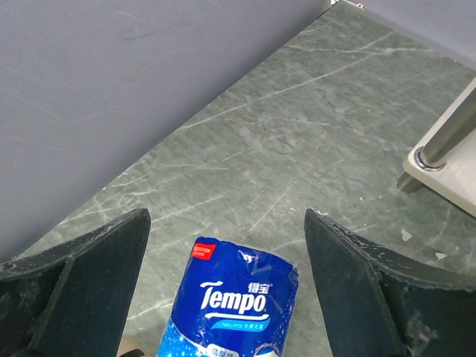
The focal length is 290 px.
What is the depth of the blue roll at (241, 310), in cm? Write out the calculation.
True size ≈ 10.2 cm
Endpoints: (176, 294), (289, 323)
Size in pixels = √((289 − 176)² + (323 − 294)²) = 117 px
Distance = focal length × true size / size in pixels = 290 × 10.2 / 117 = 25.3 cm
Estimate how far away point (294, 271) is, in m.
0.260
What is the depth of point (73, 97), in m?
0.322
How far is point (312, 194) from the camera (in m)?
0.370
